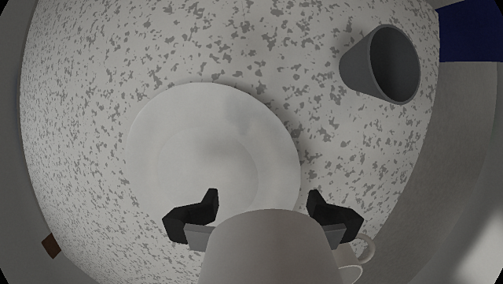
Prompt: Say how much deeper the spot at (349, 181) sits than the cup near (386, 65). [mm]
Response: 73 millimeters

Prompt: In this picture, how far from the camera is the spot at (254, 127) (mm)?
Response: 195 millimeters

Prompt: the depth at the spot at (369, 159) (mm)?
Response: 215 millimeters

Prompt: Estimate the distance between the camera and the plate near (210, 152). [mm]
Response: 212 millimeters

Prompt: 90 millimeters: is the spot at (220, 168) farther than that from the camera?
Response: yes

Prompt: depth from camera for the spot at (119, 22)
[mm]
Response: 167 millimeters

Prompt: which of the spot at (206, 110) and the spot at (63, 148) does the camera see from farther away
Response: the spot at (63, 148)

